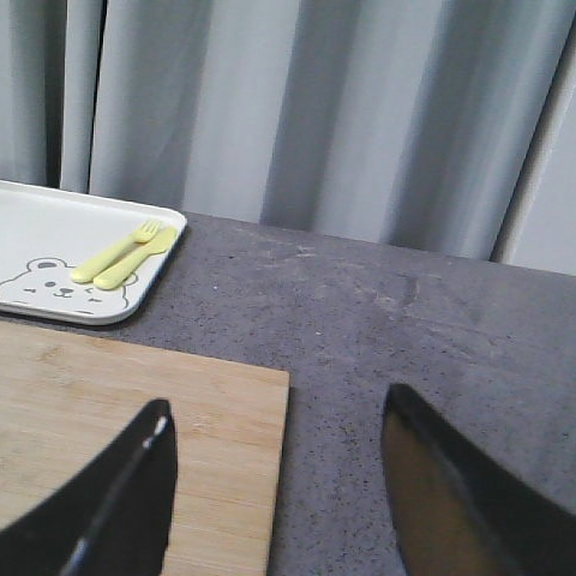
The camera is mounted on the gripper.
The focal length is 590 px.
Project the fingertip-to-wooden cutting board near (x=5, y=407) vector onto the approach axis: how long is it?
220 mm
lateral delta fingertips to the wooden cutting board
171 mm to the left
